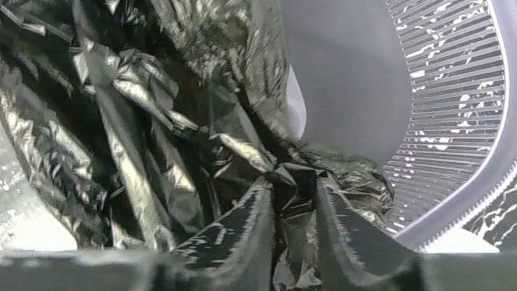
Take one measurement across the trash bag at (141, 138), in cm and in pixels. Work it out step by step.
Actual span ≈ 9.5 cm
Opposite edges: (38, 191), (288, 63)
Apparent span = √((288 - 38)² + (191 - 63)²) = 281 px
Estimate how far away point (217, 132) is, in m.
0.137
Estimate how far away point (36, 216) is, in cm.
38.6
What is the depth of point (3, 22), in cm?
13.5
